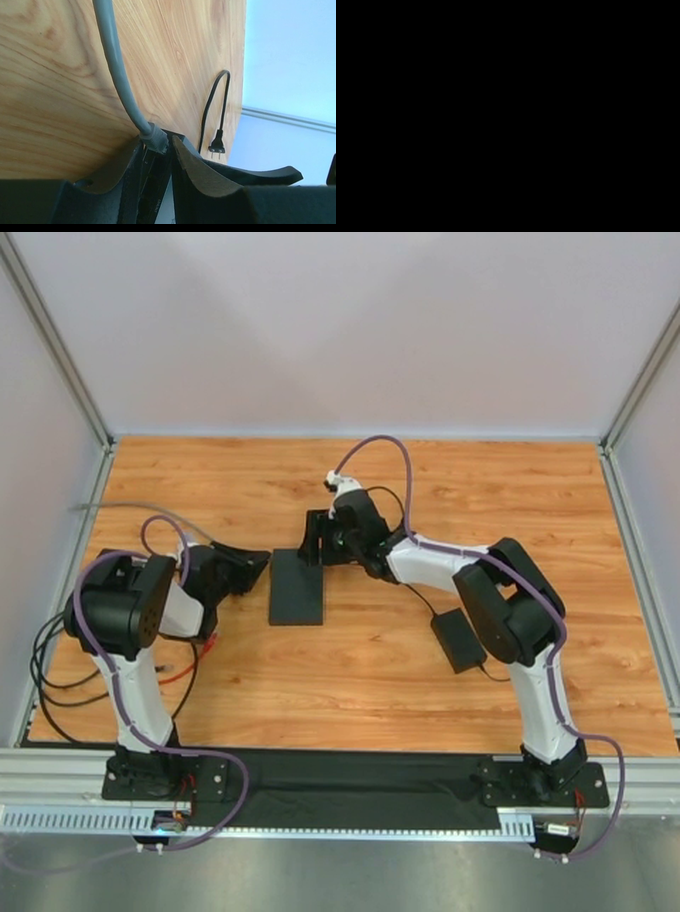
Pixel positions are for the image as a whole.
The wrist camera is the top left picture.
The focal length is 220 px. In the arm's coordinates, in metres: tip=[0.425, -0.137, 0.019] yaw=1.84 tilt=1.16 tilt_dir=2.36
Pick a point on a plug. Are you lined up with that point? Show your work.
Plug: at (155, 138)
Going straight down, the gripper lands at: (155, 142)
Offset right in the picture: about -0.009 m
Offset up in the picture: about 0.009 m
Picture right, in the arm's axes = (cos(yaw), sin(yaw)) = (cos(1.84), sin(1.84)) = (-0.266, 0.964)
Picture up, in the arm's axes = (-sin(yaw), cos(yaw)) = (-0.964, -0.266)
Move = offset right * picture right + offset up * picture up = -0.009 * (-0.266, 0.964) + 0.009 * (-0.964, -0.266) = (-0.006, -0.011) m
Goal = tip + move = (0.425, -0.137) + (-0.006, -0.011) = (0.419, -0.148) m
Distance to move = sqrt((-0.006)^2 + (-0.011)^2) = 0.013 m
Lined up (within 0.02 m)? 0.013 < 0.02, so yes
